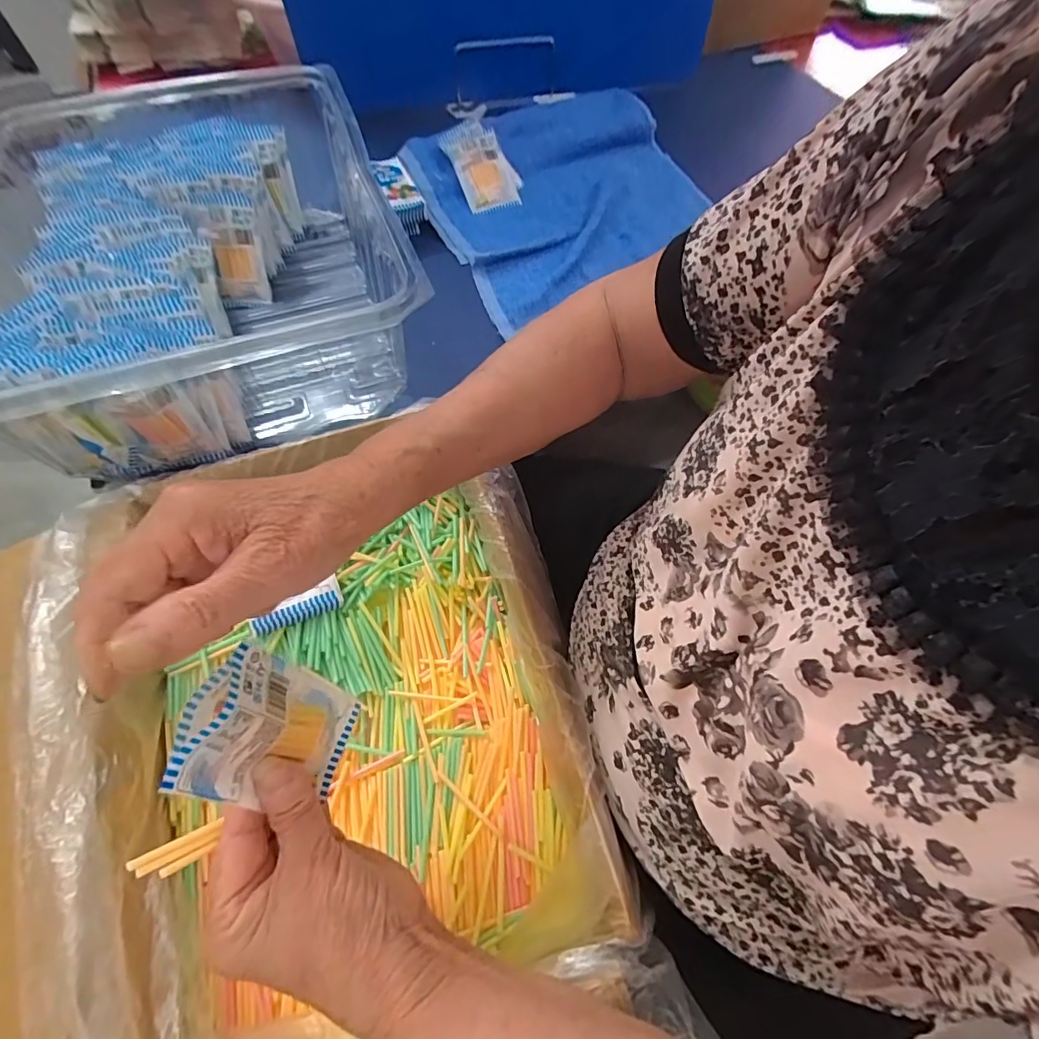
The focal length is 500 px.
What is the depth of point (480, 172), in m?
0.64
